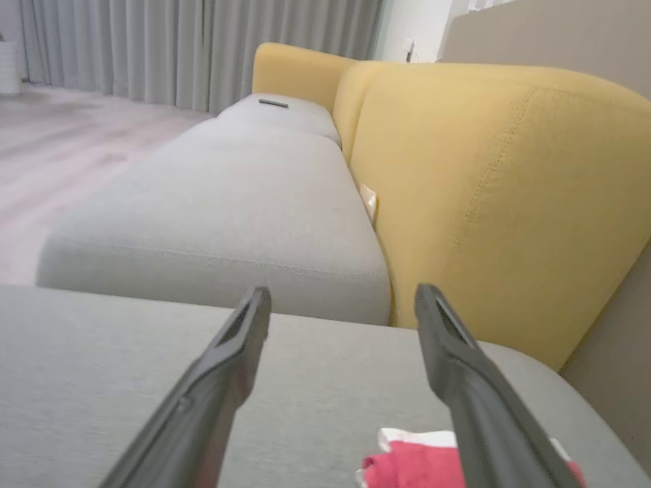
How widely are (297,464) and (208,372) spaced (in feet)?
0.658

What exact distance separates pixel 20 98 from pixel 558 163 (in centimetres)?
348.0

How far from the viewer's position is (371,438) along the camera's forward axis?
0.867 ft

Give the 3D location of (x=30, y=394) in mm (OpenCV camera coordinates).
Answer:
(-209, 106, 247)

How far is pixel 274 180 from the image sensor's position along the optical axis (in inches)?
32.35

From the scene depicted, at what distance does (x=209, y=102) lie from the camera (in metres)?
3.436

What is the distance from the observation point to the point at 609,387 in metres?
0.530

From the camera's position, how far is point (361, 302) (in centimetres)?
59.8

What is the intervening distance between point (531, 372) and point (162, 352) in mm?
396

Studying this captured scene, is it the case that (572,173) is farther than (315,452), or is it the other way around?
(572,173)

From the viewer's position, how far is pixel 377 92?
123.0cm

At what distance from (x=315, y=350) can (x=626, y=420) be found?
0.509 metres

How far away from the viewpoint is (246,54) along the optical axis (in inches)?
129.29

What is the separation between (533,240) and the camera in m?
0.482

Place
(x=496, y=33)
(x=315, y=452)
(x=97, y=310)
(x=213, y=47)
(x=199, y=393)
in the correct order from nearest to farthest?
1. (x=199, y=393)
2. (x=315, y=452)
3. (x=97, y=310)
4. (x=496, y=33)
5. (x=213, y=47)

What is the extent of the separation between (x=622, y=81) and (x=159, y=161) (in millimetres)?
922

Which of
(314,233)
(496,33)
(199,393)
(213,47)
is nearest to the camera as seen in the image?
(199,393)

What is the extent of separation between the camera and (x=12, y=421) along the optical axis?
22.6cm

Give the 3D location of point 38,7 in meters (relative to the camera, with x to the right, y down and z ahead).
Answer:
(-2.375, -1.957, 3.041)

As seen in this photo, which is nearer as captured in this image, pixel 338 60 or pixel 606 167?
pixel 606 167

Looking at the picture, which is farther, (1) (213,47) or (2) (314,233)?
(1) (213,47)

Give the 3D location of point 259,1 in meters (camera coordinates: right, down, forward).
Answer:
(-0.550, -2.024, 3.114)

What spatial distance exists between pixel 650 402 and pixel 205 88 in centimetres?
369.2
